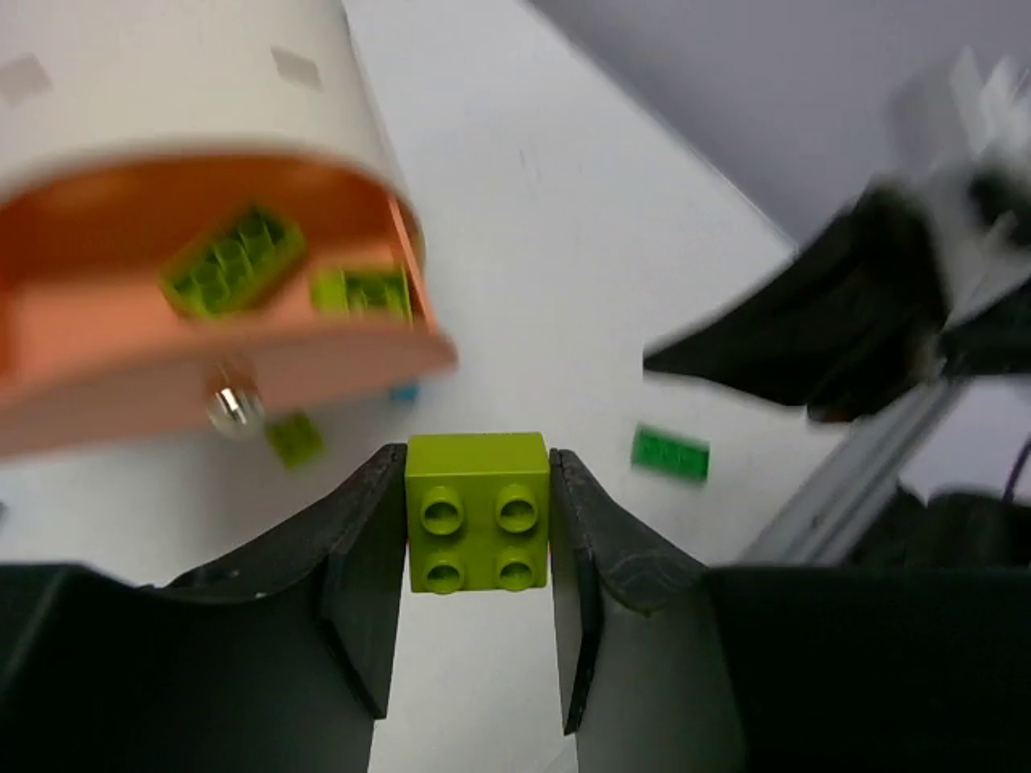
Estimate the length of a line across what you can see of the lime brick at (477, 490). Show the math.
Physical span: about 3.4 cm
Opposite edges: (476, 436), (480, 589)
Apparent span = sqrt((480 - 476)^2 + (589 - 436)^2) = 153 px
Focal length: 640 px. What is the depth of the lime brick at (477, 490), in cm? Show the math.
Depth = focal length * physical span / apparent span = 640 * 3.4 / 153 = 14.2 cm
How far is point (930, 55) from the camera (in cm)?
52.8
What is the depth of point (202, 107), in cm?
26.4
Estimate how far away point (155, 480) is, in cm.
43.9
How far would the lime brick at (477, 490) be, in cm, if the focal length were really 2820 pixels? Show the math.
Depth = focal length * physical span / apparent span = 2820 * 3.4 / 153 = 62.7 cm
